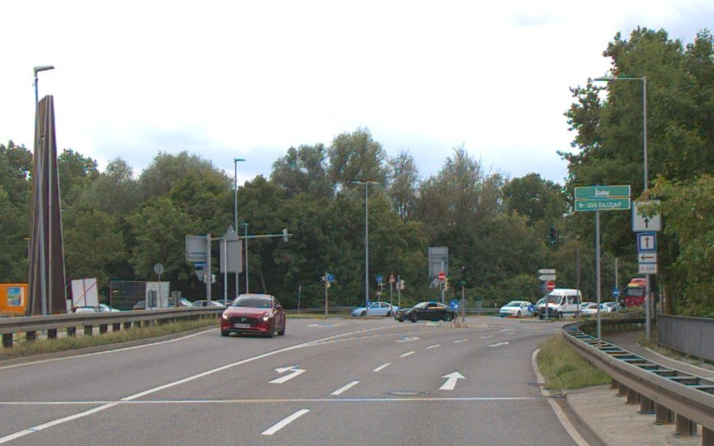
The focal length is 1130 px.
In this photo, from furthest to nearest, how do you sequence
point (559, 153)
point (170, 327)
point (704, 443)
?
point (559, 153)
point (170, 327)
point (704, 443)

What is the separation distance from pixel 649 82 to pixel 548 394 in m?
24.2

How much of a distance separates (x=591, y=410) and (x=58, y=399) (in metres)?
7.40

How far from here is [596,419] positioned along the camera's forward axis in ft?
46.9

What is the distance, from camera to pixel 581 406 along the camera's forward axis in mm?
15932

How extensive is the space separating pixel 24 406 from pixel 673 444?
26.9ft

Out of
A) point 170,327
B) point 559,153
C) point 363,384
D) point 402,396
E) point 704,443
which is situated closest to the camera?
point 704,443

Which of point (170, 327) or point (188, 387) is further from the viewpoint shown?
point (170, 327)

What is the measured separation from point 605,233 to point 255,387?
79.0 feet

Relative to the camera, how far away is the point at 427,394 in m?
18.2

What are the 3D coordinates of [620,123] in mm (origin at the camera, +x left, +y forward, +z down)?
(-10295, 44285, -3715)

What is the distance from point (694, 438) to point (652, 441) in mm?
427

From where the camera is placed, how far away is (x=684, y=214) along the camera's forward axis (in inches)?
1226

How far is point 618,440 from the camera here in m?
11.9

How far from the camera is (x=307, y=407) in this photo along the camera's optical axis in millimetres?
15471

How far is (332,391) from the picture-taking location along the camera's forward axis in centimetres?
1825

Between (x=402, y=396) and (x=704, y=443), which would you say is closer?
(x=704, y=443)

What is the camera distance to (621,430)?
12755 mm

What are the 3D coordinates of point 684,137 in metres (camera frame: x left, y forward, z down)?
(-9.96, 34.36, -2.49)

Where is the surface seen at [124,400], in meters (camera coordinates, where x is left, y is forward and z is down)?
(3.26, 15.82, 2.39)

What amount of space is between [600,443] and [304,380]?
29.8 ft

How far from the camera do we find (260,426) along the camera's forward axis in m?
12.9

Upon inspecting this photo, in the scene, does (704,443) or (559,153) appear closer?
(704,443)
